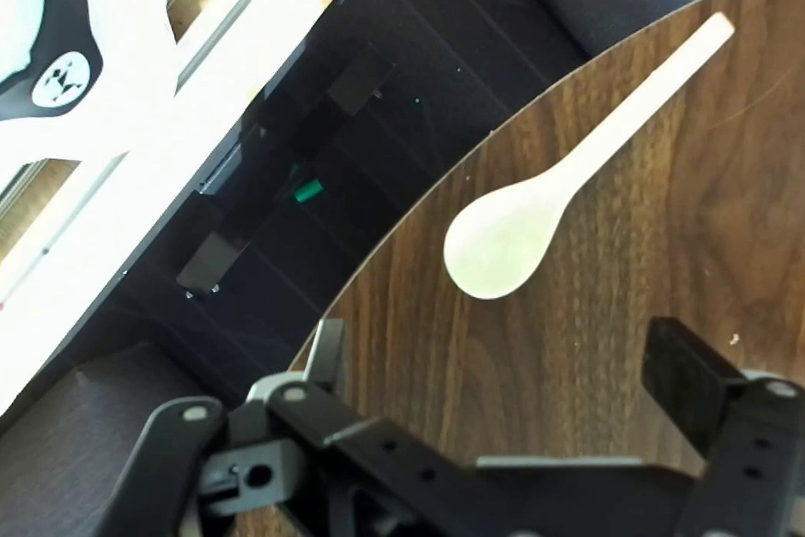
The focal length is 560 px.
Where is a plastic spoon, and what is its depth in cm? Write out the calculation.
Location: (502, 245)
Opposite edges: (453, 282), (734, 32)
Size in pixels = √((734 - 453)² + (282 - 32)²) = 376 px
Actual size ≈ 15.1 cm
Distance from the camera = focal length × actual size / size in pixels = 560 × 15.1 / 376 = 22.5 cm
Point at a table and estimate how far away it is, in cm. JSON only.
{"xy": [762, 204], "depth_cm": 23.1}
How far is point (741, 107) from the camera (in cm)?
22.6
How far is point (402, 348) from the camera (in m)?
0.228
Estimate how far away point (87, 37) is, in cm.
30.9
